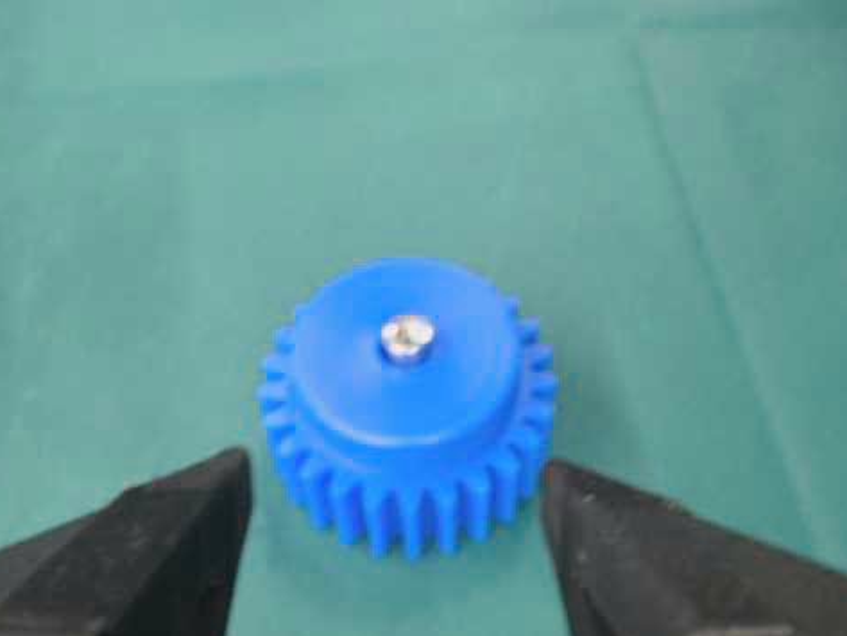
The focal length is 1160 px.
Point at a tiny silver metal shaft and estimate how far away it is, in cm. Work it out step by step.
Location: (407, 339)
Endpoints: (381, 341), (433, 335)
Size in the image = sqrt((433 - 381)^2 + (341 - 335)^2) = 52 px
True size ≈ 1.3 cm
Depth = focal length * true size / size in the image = 1160 * 1.3 / 52 = 29.0 cm
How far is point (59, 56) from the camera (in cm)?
42.4
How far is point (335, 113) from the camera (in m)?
0.404
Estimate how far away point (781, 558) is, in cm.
11.3
